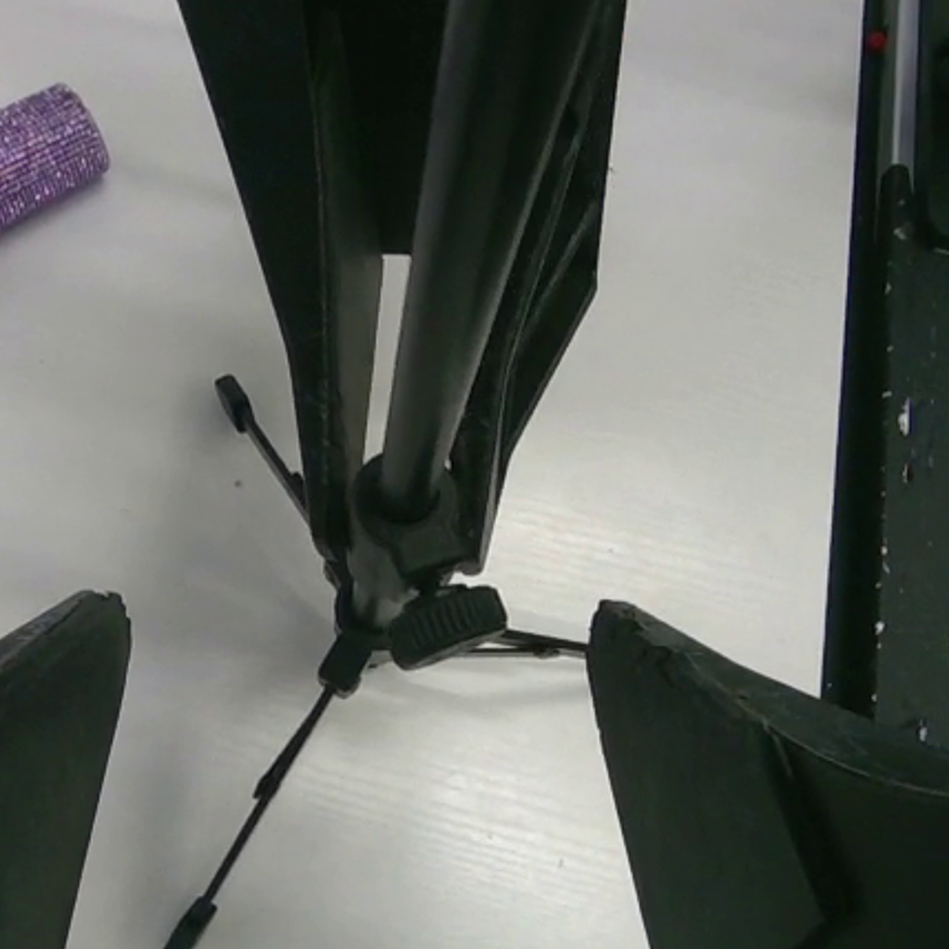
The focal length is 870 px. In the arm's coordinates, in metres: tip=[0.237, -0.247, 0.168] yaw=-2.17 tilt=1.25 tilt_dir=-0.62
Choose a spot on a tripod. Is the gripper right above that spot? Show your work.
Tripod: pixel (485, 153)
Spot straight below the gripper: (340, 731)
Gap right in the picture ≈ 0.010 m
Gap up in the picture ≈ 0.025 m
Picture right, in the arm's axes = (cos(yaw), sin(yaw)) = (cos(-2.17), sin(-2.17)) = (-0.564, -0.826)
Picture up, in the arm's axes = (-sin(yaw), cos(yaw)) = (0.826, -0.564)
Move = gap right · picture right + gap up · picture up = 0.010 · (-0.564, -0.826) + 0.025 · (0.826, -0.564) = (0.015, -0.022) m
New position = tip + move = (0.237, -0.247) + (0.015, -0.022) = (0.252, -0.269) m
Length of the move = √(0.015² + (-0.022)²) = 0.027 m
Lined up (within 0.02 m)? 0.027 ≥ 0.02, so no
